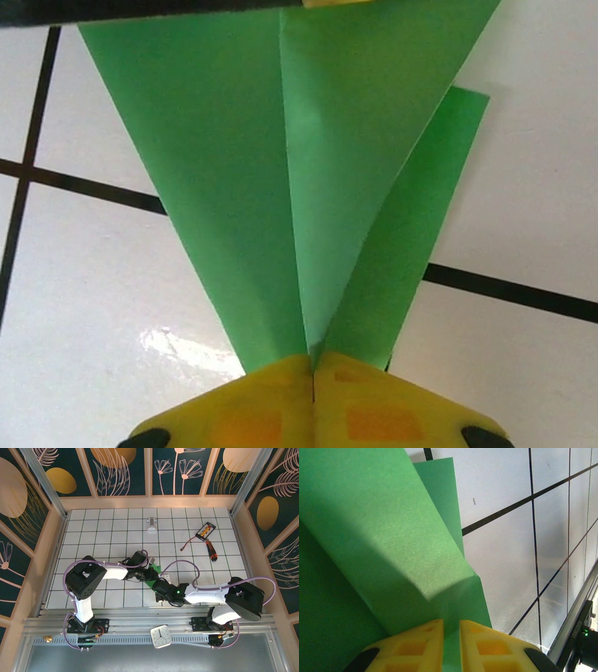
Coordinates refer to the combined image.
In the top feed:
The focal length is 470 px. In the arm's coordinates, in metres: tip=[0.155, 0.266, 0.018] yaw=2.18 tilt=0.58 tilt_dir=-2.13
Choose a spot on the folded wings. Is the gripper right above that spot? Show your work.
Folded wings: pixel (279, 180)
Spot straight below the gripper: (324, 366)
Gap right in the image ≈ -0.008 m
Gap up in the image ≈ 0.041 m
Image right, in the arm's axes = (cos(yaw), sin(yaw)) = (cos(2.18), sin(2.18)) = (-0.572, 0.820)
Image up, in the arm's axes = (-sin(yaw), cos(yaw)) = (-0.820, -0.572)
Move = gap right × image right + gap up × image up = -0.008 × (-0.572, 0.820) + 0.041 × (-0.820, -0.572) = (-0.029, -0.030) m
New position = tip + move = (0.155, 0.266) + (-0.029, -0.030) = (0.126, 0.236) m
Length of the move = √((-0.029)² + (-0.030)²) = 0.042 m
Lined up (within 0.02 m)? 0.042 ≥ 0.02, so no
